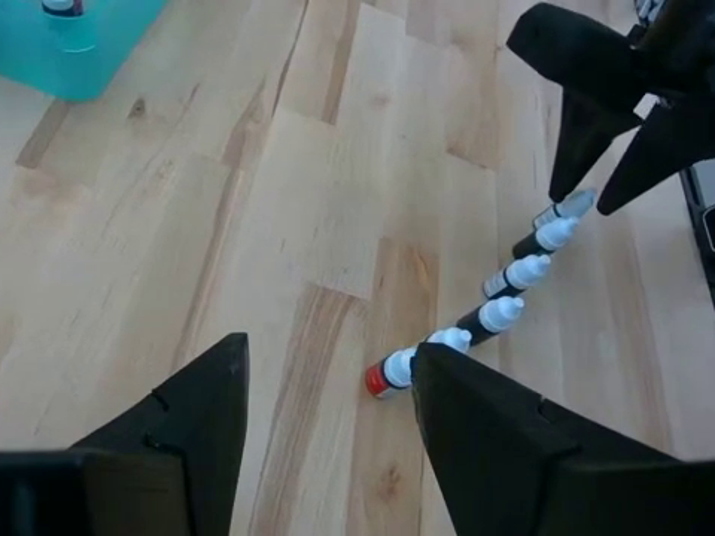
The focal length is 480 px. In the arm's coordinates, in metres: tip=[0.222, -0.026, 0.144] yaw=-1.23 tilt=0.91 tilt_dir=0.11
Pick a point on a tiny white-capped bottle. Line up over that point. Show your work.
Tiny white-capped bottle: at (388, 377)
Where the gripper would land: (228, 459)
Error right in the picture ~ 0.074 m
Error up in the picture ~ 0.038 m
Picture right, in the arm's axes = (cos(yaw), sin(yaw)) = (cos(-1.23), sin(-1.23)) = (0.334, -0.942)
Picture up, in the arm's axes = (-sin(yaw), cos(yaw)) = (0.942, 0.334)
Move = error right * picture right + error up * picture up = 0.074 * (0.334, -0.942) + 0.038 * (0.942, 0.334) = (0.061, -0.057) m
Target = tip + move = (0.222, -0.026) + (0.061, -0.057) = (0.283, -0.083) m
Distance to move = sqrt(0.061**2 + (-0.057)**2) = 0.083 m
Lined up already (within 0.02 m)? 0.083 >= 0.02, so no
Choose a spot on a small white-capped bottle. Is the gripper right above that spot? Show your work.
Small white-capped bottle: at (553, 235)
Where the gripper would land: (228, 459)
Error right in the picture ~ 0.192 m
Error up in the picture ~ 0.135 m
Picture right, in the arm's axes = (cos(yaw), sin(yaw)) = (cos(-1.23), sin(-1.23)) = (0.334, -0.942)
Picture up, in the arm's axes = (-sin(yaw), cos(yaw)) = (0.942, 0.334)
Move = error right * picture right + error up * picture up = 0.192 * (0.334, -0.942) + 0.135 * (0.942, 0.334) = (0.191, -0.136) m
Target = tip + move = (0.222, -0.026) + (0.191, -0.136) = (0.413, -0.162) m
Distance to move = sqrt(0.191**2 + (-0.136)**2) = 0.234 m
Lined up (within 0.02 m)? 0.234 >= 0.02, so no
